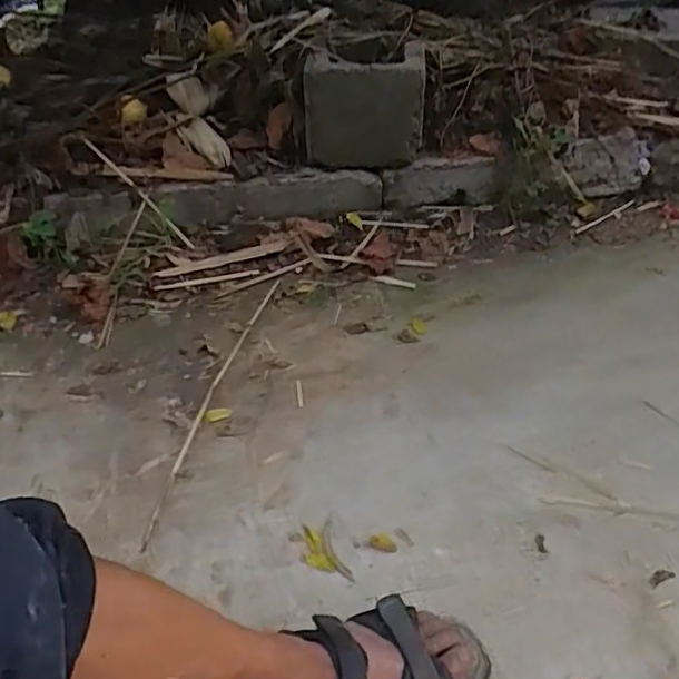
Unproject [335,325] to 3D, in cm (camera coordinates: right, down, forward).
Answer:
(-0.6, -2.3, 109.2)

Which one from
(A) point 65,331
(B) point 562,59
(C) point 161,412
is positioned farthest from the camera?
(B) point 562,59

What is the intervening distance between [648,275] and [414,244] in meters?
0.419

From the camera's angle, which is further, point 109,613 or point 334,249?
point 334,249

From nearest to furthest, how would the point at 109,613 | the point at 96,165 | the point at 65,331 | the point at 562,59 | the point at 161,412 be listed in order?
the point at 109,613, the point at 161,412, the point at 65,331, the point at 96,165, the point at 562,59

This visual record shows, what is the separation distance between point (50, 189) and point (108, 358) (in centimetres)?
38.1

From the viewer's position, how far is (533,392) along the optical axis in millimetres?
968

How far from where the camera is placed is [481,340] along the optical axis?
1059 millimetres

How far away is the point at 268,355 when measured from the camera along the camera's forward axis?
1.025 m

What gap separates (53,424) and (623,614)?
765 mm

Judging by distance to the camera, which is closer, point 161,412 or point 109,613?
point 109,613

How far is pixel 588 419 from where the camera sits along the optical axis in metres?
0.927

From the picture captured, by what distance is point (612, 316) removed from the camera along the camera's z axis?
1.082 m

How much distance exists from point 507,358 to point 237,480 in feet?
1.485

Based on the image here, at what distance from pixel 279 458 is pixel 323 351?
0.218 m

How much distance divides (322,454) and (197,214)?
0.570 meters

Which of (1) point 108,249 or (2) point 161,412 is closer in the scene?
(2) point 161,412

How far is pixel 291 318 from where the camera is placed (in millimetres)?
1103

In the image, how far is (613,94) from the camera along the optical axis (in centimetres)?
139.6

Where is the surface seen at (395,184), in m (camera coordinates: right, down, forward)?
(0.110, -0.305, 1.295)

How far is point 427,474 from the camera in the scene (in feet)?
2.824

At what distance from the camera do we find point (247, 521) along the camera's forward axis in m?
0.811

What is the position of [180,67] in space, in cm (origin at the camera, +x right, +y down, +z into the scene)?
(-30.9, -52.9, 128.3)
